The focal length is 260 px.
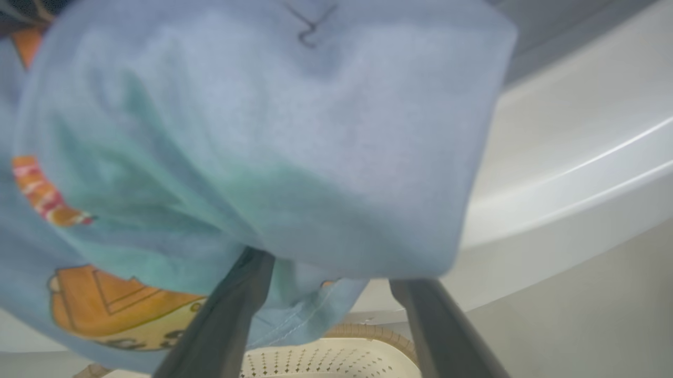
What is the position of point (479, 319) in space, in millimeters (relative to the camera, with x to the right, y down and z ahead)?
(208, 198, 373)

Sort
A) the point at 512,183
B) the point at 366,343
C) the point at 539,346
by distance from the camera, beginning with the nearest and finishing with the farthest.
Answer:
the point at 512,183 < the point at 366,343 < the point at 539,346

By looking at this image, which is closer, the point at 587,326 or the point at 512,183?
the point at 512,183

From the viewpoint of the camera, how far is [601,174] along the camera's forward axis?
0.105 m

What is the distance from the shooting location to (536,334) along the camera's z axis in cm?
37.8

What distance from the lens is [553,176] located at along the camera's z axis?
0.356 ft

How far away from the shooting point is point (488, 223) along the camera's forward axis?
4.87 inches

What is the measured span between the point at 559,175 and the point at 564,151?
0.041 ft

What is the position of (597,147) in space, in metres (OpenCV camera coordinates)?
(0.103, -0.014, 0.099)

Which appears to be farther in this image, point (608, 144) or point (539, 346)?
point (539, 346)

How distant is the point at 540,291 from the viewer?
0.427 meters

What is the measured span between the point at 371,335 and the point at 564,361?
0.363 m

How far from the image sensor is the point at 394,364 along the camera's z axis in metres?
0.210

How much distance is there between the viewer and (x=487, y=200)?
0.386ft

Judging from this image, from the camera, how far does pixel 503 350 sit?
352 millimetres

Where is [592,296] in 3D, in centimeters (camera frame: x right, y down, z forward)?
(45.7, 20.3, 44.5)

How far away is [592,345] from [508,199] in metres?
0.486

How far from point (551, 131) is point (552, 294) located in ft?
1.602

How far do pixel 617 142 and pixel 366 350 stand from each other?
0.710ft

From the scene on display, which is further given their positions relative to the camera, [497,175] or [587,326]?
[587,326]

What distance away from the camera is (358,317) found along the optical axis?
0.231 m

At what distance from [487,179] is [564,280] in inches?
20.40

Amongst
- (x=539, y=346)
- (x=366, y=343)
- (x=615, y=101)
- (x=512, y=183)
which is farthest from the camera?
(x=539, y=346)
